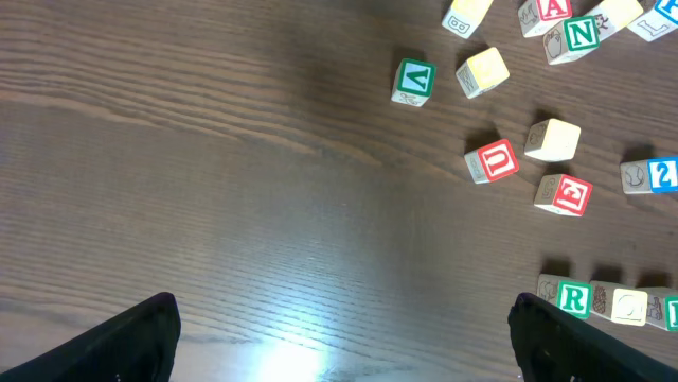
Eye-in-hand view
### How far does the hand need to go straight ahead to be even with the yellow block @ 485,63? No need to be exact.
10in

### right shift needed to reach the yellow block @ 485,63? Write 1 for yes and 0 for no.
1

